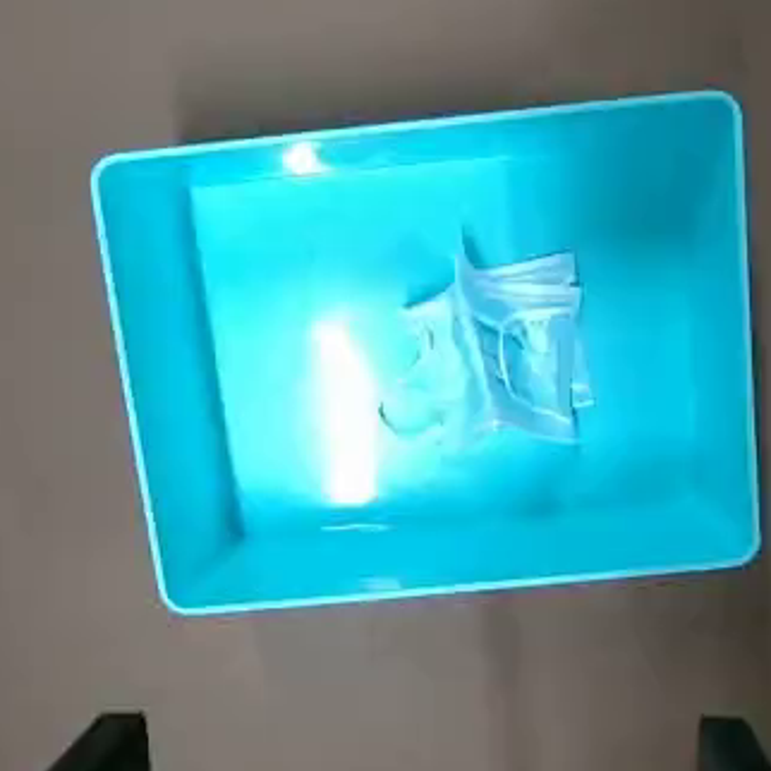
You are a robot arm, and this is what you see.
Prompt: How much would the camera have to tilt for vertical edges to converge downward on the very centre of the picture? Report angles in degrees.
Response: ~10°

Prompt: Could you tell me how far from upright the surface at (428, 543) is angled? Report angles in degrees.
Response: ~6°

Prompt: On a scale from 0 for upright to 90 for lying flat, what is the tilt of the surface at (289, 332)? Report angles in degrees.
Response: ~90°

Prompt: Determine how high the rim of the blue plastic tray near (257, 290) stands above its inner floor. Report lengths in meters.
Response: ~0.091 metres

